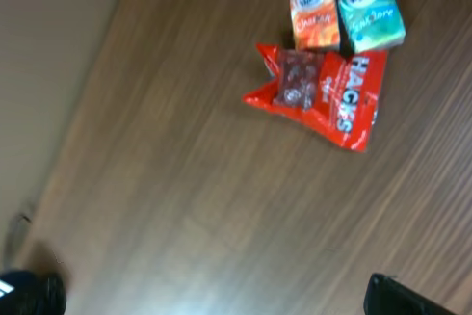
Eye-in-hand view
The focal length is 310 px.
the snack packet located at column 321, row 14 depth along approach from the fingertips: 14 inches.
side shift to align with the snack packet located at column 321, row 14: Right 5 inches.
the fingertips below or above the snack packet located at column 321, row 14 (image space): Below.
